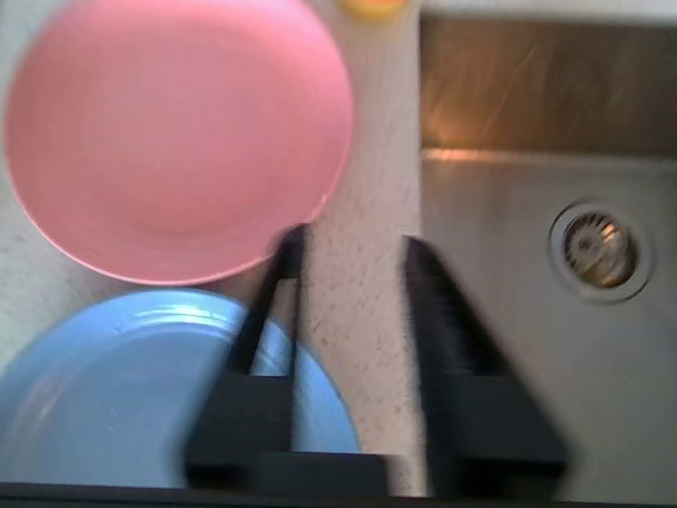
Looking at this photo, what's the depth of the surface at 635,145 (inches)? 20.1
What's the range from the camera to the pink plate @ 175,133 (inches)? 10.9
For the surface at 192,81 and the surface at 192,331, whose distance to the camera is larger? surface at 192,81
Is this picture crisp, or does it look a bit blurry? It looks a bit blurry, especially around the dark gripper fingers.
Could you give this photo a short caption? Gripper above plates beside a sink
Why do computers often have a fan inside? A fan moves air through the computer to carry heat away from parts such as the processor.
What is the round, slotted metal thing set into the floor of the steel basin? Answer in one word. Drain
